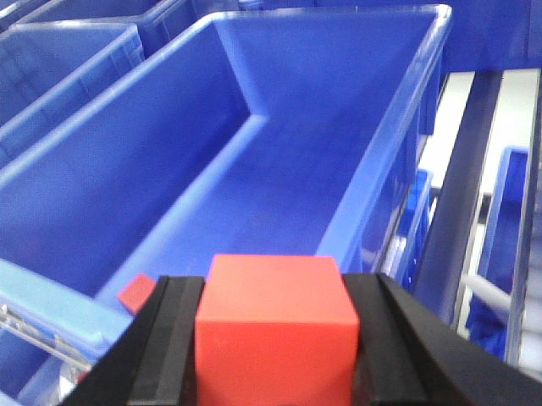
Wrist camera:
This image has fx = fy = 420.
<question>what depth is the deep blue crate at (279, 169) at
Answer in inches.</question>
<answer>Around 23.6 in.</answer>
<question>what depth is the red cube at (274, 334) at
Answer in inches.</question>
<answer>Around 3.4 in.</answer>
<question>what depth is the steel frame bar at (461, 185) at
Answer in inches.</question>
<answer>Around 18.8 in.</answer>
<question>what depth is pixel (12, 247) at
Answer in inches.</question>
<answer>Around 16.6 in.</answer>
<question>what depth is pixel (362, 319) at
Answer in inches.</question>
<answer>Around 3.6 in.</answer>
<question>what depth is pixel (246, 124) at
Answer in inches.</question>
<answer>Around 27.7 in.</answer>
